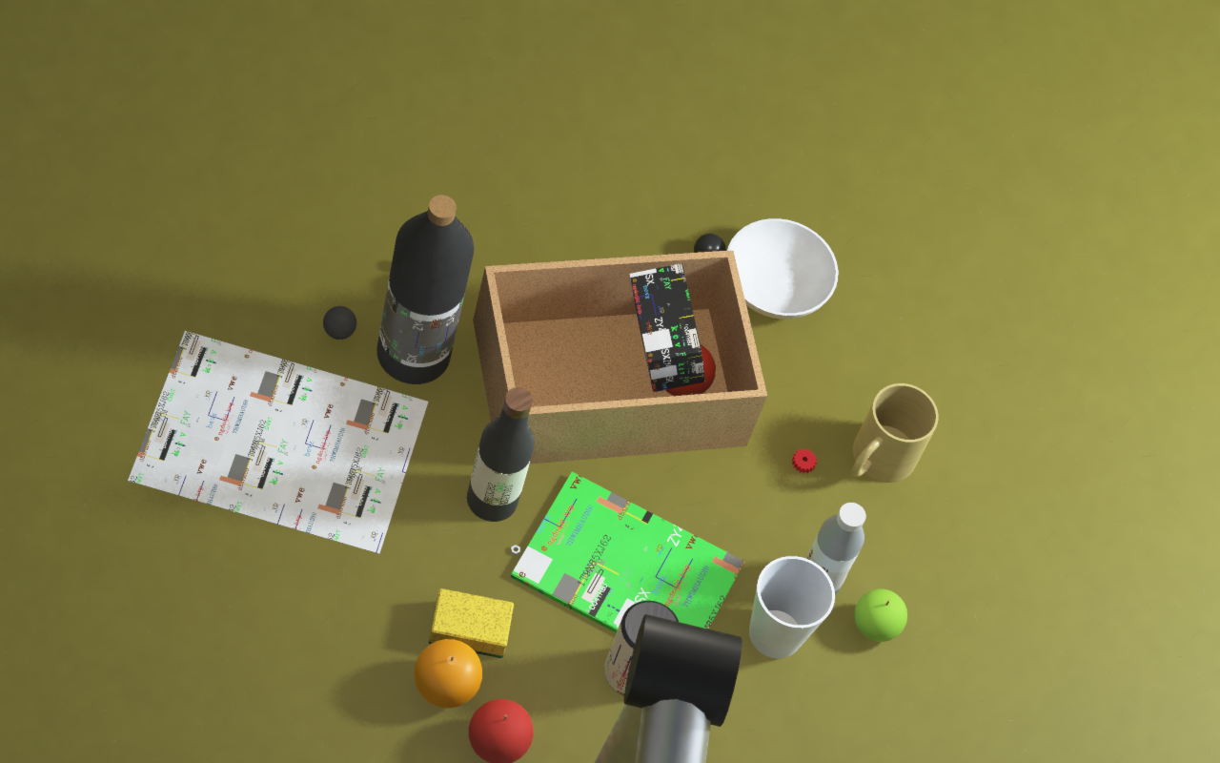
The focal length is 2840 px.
| direct distance point 488,452–the book @ 622,560 | 22 centimetres |
| the book @ 622,560 z distance from camera | 326 centimetres |
| distance camera to the bottle @ 425,294 | 318 centimetres |
| range the bottle @ 425,294 to the ball @ 339,322 | 19 centimetres |
| the ball @ 339,322 depth value | 333 centimetres |
| point 844,507 distance from viewpoint | 317 centimetres |
